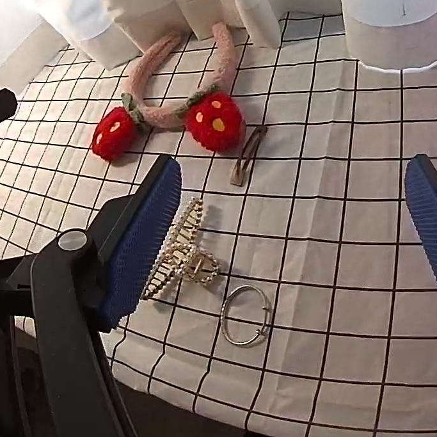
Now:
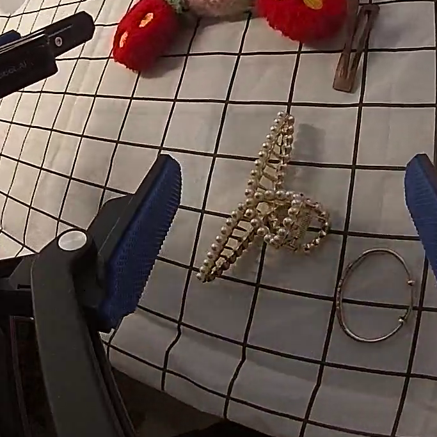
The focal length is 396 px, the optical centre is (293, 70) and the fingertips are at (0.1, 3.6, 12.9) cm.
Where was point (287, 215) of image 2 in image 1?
[193, 260]
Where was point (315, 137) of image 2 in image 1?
[216, 214]
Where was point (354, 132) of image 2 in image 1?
[239, 212]
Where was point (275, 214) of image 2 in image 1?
[186, 260]
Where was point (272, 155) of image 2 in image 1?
[187, 223]
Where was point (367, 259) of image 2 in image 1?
[241, 292]
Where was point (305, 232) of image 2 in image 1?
[204, 272]
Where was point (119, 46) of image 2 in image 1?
[96, 142]
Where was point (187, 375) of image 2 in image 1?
[126, 363]
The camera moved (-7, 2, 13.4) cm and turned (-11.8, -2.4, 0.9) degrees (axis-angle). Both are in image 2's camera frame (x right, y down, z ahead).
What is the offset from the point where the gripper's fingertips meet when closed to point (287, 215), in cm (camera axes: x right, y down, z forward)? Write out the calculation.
Match in image 1: (193, 260)
Lens distortion: too large to triangulate
Depth by eye ≈ 19.7 cm
Right of the camera ≈ -0.3 cm
Down from the camera ≈ 7.6 cm
From the fingertips = (right, down, depth) - fingertips = (-0.3, 7.6, 19.7) - (0.1, 3.6, 12.9) = (-0.4, 4.0, 6.8) cm
Between the fingers? no
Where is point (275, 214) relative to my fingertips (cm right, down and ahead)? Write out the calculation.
Match in image 1: (186, 260)
Lens distortion: too large to triangulate
Depth by eye ≈ 20.0 cm
Right of the camera ≈ -1.0 cm
Down from the camera ≈ 7.7 cm
From the fingertips = (right, down, depth) - fingertips = (-1.0, 7.7, 20.0) - (0.1, 3.6, 12.9) = (-1.1, 4.1, 7.1) cm
Between the fingers? no
